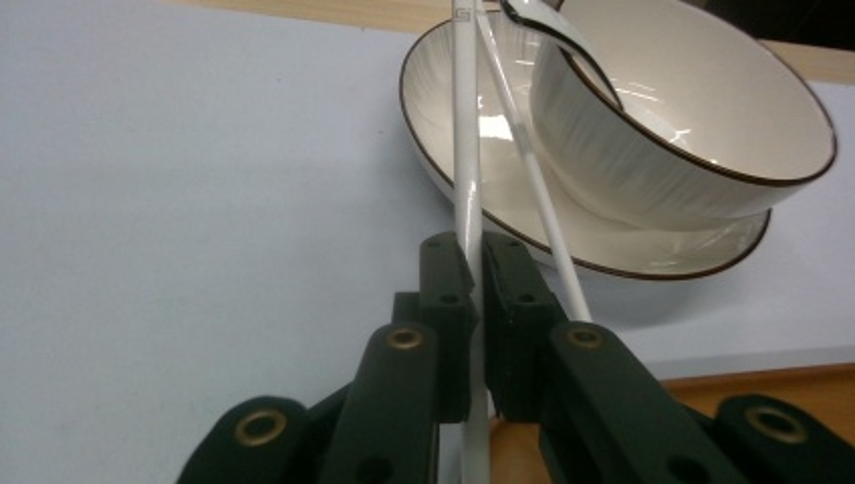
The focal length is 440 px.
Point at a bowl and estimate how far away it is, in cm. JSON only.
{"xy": [684, 162], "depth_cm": 13.4}
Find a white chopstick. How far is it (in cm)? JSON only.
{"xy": [559, 247], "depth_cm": 15.1}
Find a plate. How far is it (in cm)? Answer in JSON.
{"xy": [618, 249], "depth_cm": 19.2}
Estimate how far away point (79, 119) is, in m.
0.186
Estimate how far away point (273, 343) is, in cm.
14.8
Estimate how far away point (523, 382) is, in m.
0.075
